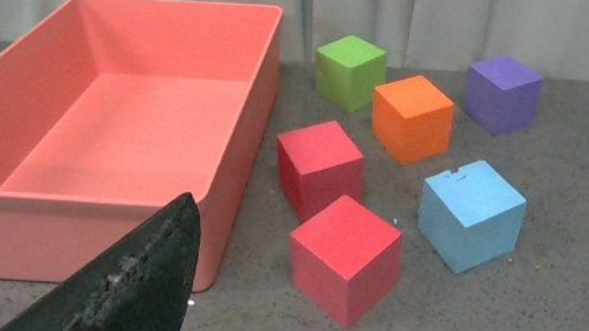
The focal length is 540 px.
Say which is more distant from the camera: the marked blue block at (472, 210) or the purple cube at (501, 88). The purple cube.
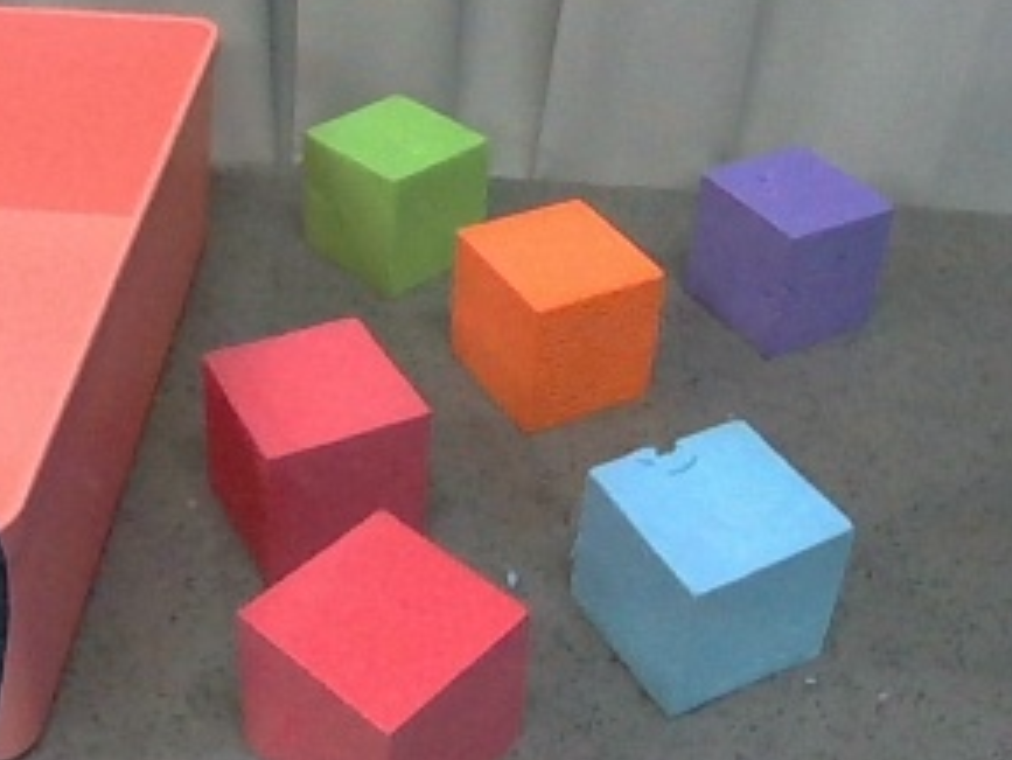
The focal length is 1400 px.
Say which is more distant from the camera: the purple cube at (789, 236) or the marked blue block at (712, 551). The purple cube.
